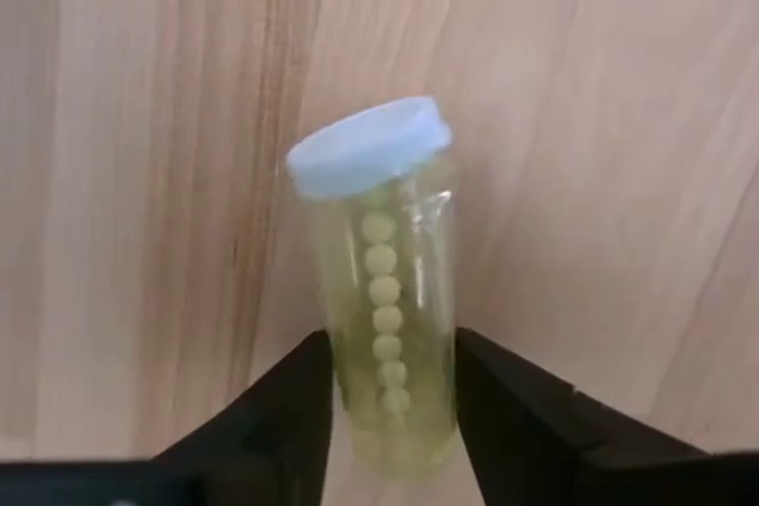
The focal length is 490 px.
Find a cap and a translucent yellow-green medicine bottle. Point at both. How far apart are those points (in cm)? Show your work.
Cap: pixel (366, 150), depth ~ 8.7 cm
Translucent yellow-green medicine bottle: pixel (381, 287), depth ~ 9.5 cm
Gap in the image plane ~ 2.5 cm
Depth gap = 9.5 - 8.7 = 0.8 cm
Straight-line distance = sqrt(gap in the image plane**2 + depth gap**2) = sqrt(2.5**2 + 0.8**2) = 2.6 cm
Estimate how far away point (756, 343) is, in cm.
10.4
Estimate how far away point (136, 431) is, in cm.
10.4
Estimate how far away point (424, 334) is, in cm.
9.8
